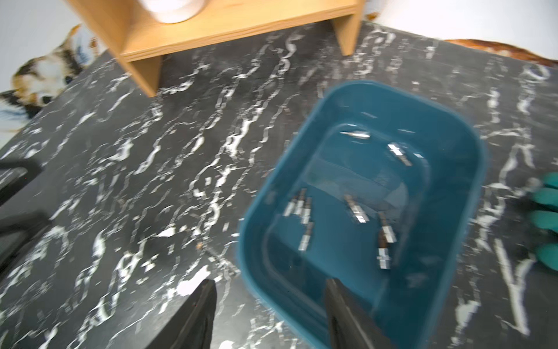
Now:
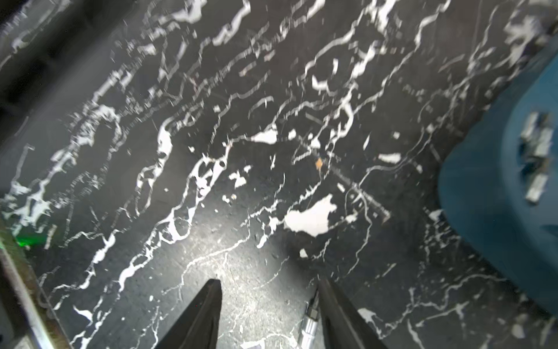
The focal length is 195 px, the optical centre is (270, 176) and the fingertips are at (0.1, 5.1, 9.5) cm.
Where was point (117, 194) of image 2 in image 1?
[61, 294]
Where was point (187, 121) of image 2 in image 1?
[115, 229]
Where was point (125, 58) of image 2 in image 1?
[73, 190]
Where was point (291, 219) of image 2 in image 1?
[181, 288]
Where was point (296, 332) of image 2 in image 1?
out of view
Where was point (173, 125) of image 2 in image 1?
[105, 234]
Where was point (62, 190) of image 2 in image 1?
[16, 299]
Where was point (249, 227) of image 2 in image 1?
[154, 299]
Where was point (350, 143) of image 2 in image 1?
[217, 229]
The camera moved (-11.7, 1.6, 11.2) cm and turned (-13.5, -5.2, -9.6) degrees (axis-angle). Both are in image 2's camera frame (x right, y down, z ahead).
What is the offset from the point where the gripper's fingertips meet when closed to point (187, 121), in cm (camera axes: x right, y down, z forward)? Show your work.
Match in image 1: (115, 229)
Lens distortion: small
Without the rotation = (115, 229) rotated by (13.5, 5.2, 9.6) degrees = (142, 157)
Disparity in x = 142 − 187 = -45 px
Pixels from centre = 142 − 270 = -128 px
Depth = (focal length × move right − pixels from centre × move ahead) / disparity = (195 × (-11.7) − (-128) × 11.2) / (-45) = (-2281.5 − (-1433.6)) / (-45) = -847.9 / (-45) = 18.8 cm
Right of the camera ≈ -8.1 cm
Down from the camera ≈ -5.0 cm
Offset = (right, down, depth) − fingertips = (-8.1, -5.0, 18.8) − (0.1, 5.1, 9.5) = (-8.2, -10.1, 9.3) cm
Between the fingers? no
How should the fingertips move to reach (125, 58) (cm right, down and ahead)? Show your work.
Match in image 1: (73, 190)
Lens distortion: small, but non-square pixels can throw off triangulation
Depth by eye ≈ 21.5 cm
Right of the camera ≈ -16.0 cm
Down from the camera ≈ -12.2 cm
Offset = (right, down, depth) − fingertips = (-16.0, -12.2, 21.5) − (0.1, 5.1, 9.5) = (-16.1, -17.3, 12.0) cm
Between the fingers? no
